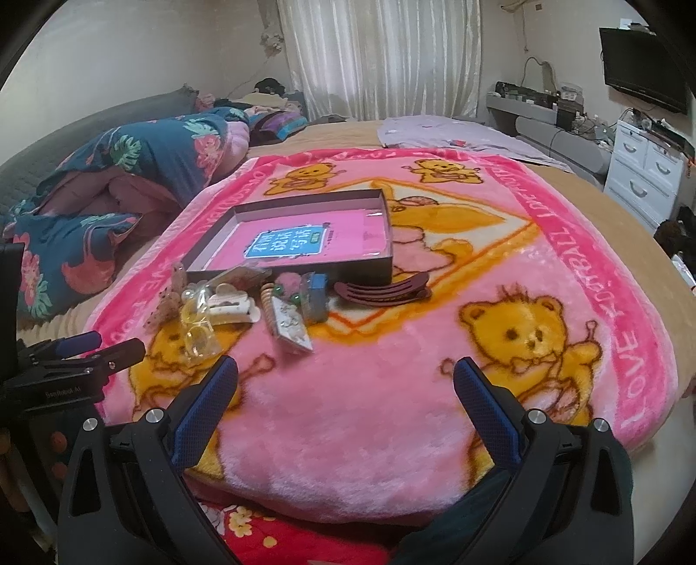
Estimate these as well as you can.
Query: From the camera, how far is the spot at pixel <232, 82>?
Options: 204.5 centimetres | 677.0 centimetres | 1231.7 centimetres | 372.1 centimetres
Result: 204.5 centimetres
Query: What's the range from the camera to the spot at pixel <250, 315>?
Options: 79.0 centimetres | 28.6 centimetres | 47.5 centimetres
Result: 28.6 centimetres
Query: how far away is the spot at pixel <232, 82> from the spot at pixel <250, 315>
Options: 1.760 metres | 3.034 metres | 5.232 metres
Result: 3.034 metres
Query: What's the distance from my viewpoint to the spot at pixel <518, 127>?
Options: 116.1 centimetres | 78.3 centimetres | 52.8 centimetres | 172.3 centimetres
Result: 172.3 centimetres
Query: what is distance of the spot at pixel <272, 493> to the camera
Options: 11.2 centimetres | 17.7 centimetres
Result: 17.7 centimetres
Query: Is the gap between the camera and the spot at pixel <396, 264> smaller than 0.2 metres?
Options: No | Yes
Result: No
